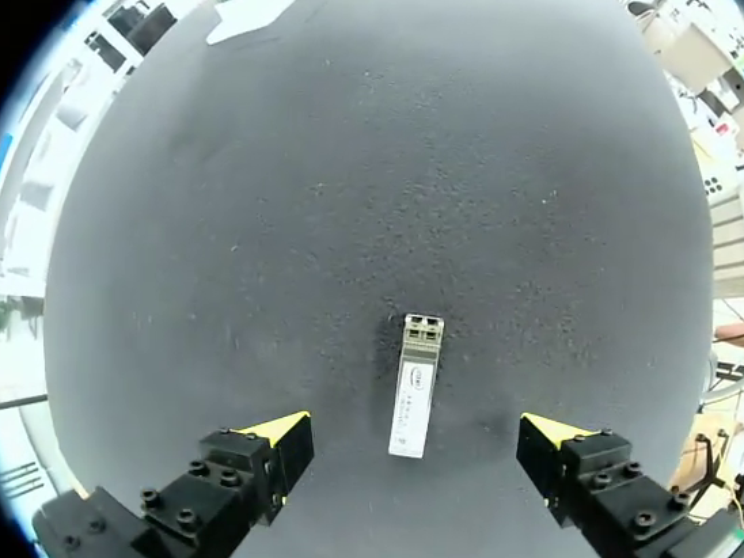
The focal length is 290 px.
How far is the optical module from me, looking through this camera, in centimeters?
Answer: 10.3 cm or so.
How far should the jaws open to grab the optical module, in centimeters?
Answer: About 1.4 cm, judging by the image.
